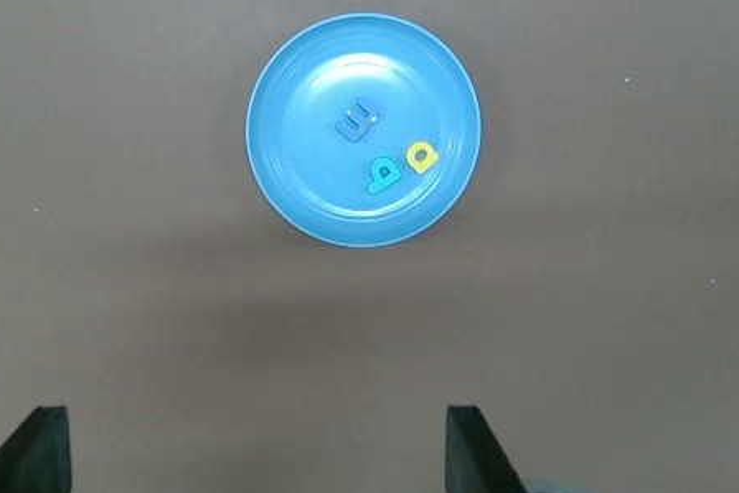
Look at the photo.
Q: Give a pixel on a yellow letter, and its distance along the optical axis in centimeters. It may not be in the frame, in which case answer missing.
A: <421, 157>, 55.5 cm
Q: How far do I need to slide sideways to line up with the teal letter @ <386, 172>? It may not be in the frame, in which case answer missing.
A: Right: 8.5 cm.
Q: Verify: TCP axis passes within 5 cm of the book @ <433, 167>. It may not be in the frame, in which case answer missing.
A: missing
